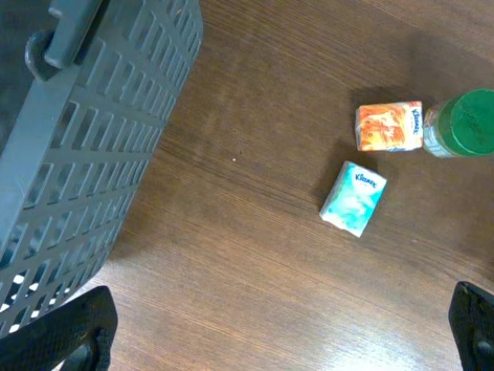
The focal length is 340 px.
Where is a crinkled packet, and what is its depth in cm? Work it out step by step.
Pixel: (353, 198)
Edges: (339, 226), (367, 170)
Apparent size = √((367 - 339)² + (226 - 170)²) = 63 px
Actual size ≈ 7.2 cm
Distance = focal length × actual size / apparent size = 340 × 7.2 / 63 = 38.9 cm
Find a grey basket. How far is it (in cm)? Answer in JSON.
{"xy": [41, 219], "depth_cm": 20.3}
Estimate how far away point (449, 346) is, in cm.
43.2
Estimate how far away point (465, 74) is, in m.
0.42
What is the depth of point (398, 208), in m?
0.42
